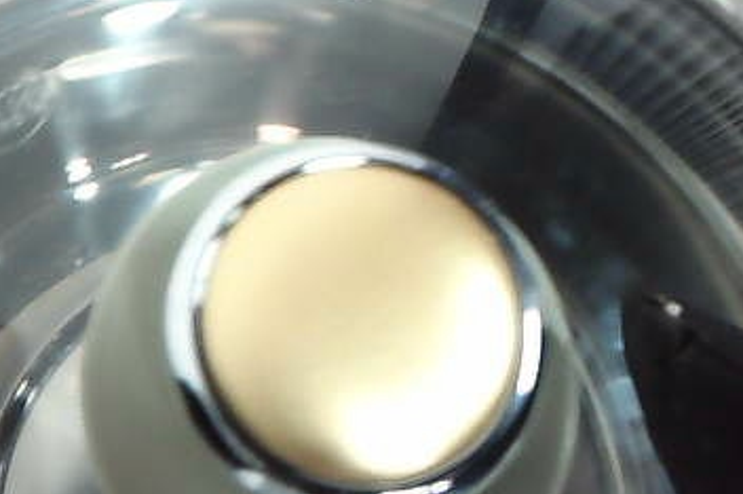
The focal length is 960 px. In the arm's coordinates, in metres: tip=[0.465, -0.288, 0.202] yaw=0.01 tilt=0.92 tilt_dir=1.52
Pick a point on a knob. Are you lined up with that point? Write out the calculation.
Knob: pixel (353, 357)
Going straight down, the gripper lands at: (302, 317)
Gap right in the picture: about 0.006 m
Gap up in the picture: about -0.010 m
Picture right, in the arm's axes = (cos(yaw), sin(yaw)) = (cos(0.01), sin(0.01)) = (1.000, 0.010)
Picture up, in the arm's axes = (-sin(yaw), cos(yaw)) = (-0.010, 1.000)
Move = gap right * picture right + gap up * picture up = 0.006 * (1.000, 0.010) + (-0.010) * (-0.010, 1.000) = (0.006, -0.010) m
Target = tip + move = (0.465, -0.288) + (0.006, -0.010) = (0.471, -0.298) m
Length of the move = sqrt(0.006^2 + (-0.010)^2) = 0.012 m
Lined up (within 0.02 m)? 0.012 < 0.02, so yes
